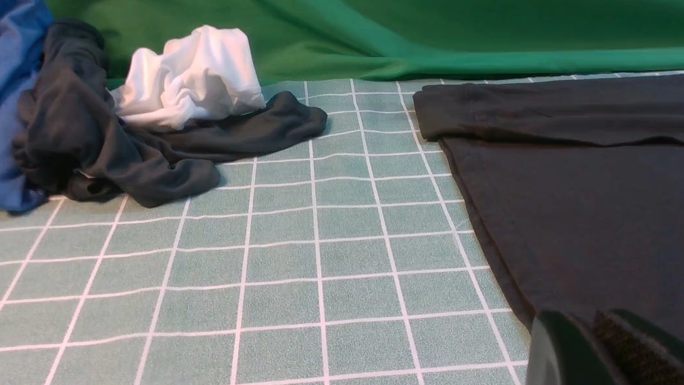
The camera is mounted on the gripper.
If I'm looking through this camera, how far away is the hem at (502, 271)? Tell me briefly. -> 14.5 in from the camera.
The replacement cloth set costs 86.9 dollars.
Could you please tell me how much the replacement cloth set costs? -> The replacement cloth set costs 86.9 dollars.
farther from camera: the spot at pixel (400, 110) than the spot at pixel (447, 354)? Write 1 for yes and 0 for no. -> 1
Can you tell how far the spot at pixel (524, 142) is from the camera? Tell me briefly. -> Estimated at 20.1 in.
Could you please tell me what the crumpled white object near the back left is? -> It looks like a crumpled piece of white cloth.
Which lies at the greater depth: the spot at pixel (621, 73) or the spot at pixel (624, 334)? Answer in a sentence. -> That would be the spot at pixel (621, 73).
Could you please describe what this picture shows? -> The picture shows a surface covered with a green and white checked cloth, with crumpled fabrics on the left, a dark cloth spread out on the right, a green drape behind, and a dark gripper at the lower right.
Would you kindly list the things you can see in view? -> I can see a green checked cloth, a green backdrop, crumpled white, black and blue fabrics, a dark cloth laid out on the right, and part of a dark gripper.
